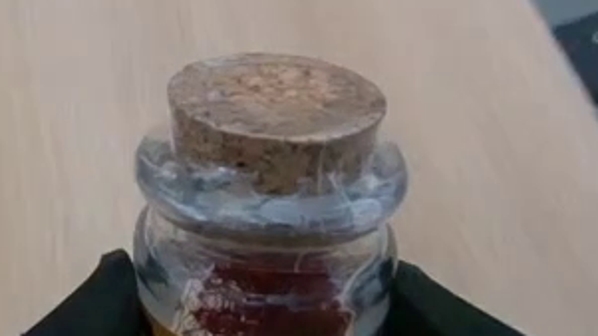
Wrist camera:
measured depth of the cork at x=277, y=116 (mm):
82
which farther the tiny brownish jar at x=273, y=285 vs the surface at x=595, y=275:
surface at x=595, y=275
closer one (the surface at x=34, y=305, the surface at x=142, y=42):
surface at x=34, y=305
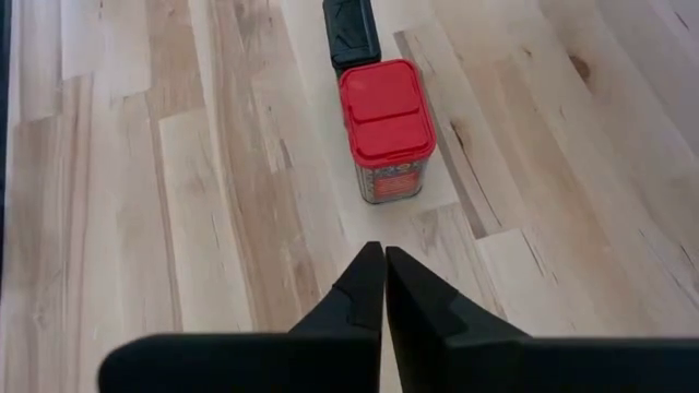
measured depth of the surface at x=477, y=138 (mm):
280
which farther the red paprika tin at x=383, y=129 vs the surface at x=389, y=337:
surface at x=389, y=337
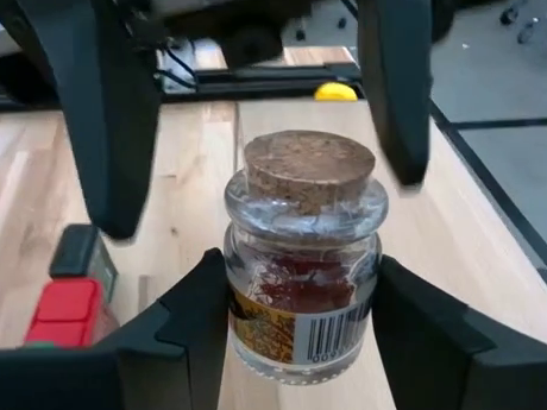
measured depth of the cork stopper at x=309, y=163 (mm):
84
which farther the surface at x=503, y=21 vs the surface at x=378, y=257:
surface at x=503, y=21
